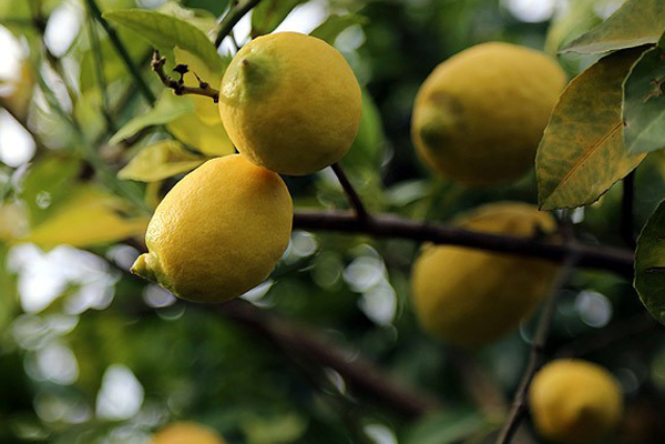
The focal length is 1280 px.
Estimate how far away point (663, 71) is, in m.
0.51
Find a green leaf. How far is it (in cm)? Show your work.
Pixel: (586, 137)
Edges: (561, 208), (616, 52)
Apparent size = √((616 − 561)² + (208 − 52)²) = 165 px
Actual size ≈ 7.2 cm
Distance = focal length × actual size / apparent size = 1280 × 7.2 / 165 = 55.9 cm
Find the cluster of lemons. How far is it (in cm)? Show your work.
Pixel: (247, 185)
Edges: (178, 296), (327, 43)
Apparent size = √((327 − 178)² + (296 − 43)²) = 294 px
Actual size ≈ 12.5 cm
Distance = focal length × actual size / apparent size = 1280 × 12.5 / 294 = 54.4 cm
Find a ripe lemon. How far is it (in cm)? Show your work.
Pixel: (217, 231)
Edges: (157, 282), (280, 178)
Apparent size = √((280 − 157)² + (282 − 178)²) = 161 px
Actual size ≈ 6.9 cm
Distance = focal length × actual size / apparent size = 1280 × 6.9 / 161 = 54.9 cm
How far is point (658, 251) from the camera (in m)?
0.54
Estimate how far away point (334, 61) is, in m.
0.55
